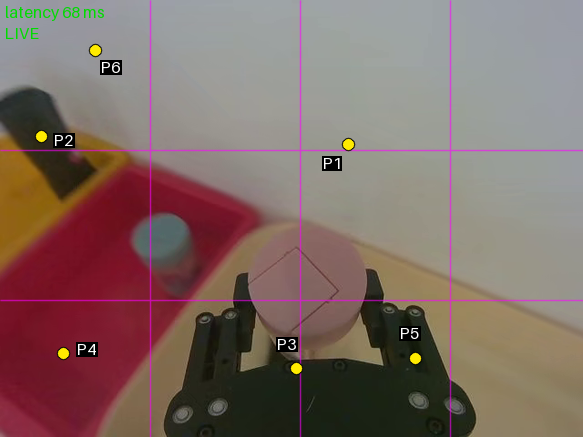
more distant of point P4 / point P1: Point P4.
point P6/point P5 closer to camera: Point P5.
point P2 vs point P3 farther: Point P2.
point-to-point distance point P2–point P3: 36 centimetres.
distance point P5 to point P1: 17 centimetres.
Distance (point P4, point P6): 28 centimetres.
